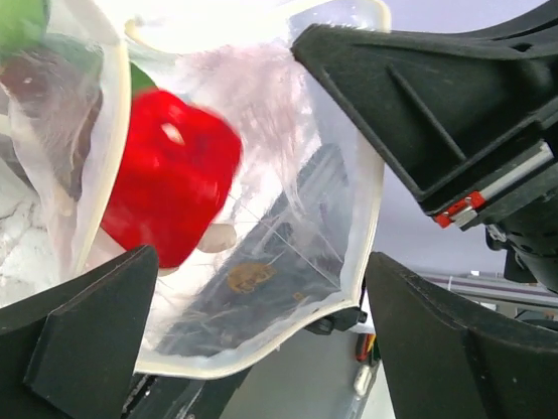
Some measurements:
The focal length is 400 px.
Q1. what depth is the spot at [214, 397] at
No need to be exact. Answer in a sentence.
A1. The z-distance from the camera to the spot at [214, 397] is 18 inches.

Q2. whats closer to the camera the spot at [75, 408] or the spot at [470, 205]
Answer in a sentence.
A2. Of the spot at [75, 408] and the spot at [470, 205], the lower depth value goes to the spot at [75, 408].

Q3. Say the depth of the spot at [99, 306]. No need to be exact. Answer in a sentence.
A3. Seen from the camera, the spot at [99, 306] lies at a depth of 4 inches.

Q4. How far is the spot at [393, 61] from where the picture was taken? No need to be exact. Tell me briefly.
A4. The spot at [393, 61] is at a depth of 6 inches.

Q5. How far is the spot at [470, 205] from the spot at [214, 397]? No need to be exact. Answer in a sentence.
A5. The segment joining the spot at [470, 205] and the spot at [214, 397] has a length of 16 inches.

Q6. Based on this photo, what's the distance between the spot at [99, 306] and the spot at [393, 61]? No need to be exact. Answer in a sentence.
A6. Going straight from the spot at [99, 306] to the spot at [393, 61] covers 5 inches.

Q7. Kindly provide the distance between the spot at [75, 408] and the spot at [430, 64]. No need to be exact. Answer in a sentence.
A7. distance from the spot at [75, 408] to the spot at [430, 64] is roughly 6 inches

